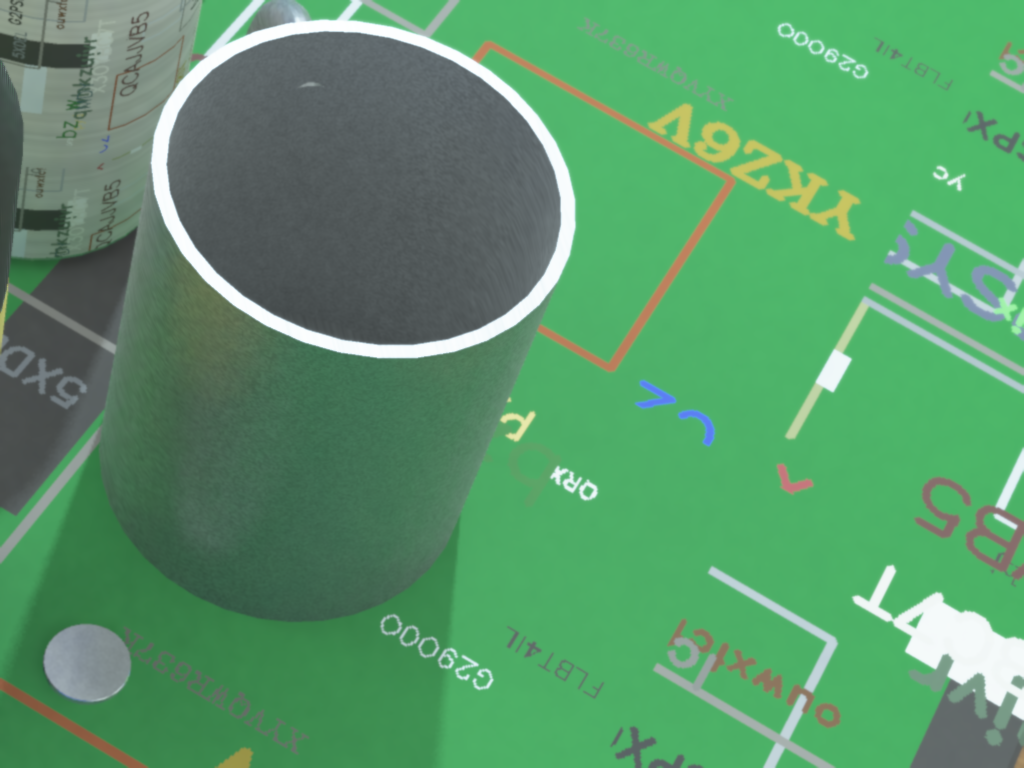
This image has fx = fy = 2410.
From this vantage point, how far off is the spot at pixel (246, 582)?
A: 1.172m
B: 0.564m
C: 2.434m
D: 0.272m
B
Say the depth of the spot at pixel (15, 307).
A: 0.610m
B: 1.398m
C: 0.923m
A
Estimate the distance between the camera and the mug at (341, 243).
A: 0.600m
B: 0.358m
A
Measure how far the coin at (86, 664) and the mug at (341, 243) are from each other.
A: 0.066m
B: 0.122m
B
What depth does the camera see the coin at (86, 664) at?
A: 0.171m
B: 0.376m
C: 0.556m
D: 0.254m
C
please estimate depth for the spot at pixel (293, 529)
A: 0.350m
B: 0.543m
B
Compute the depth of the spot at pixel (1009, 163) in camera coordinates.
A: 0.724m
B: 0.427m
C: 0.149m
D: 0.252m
A
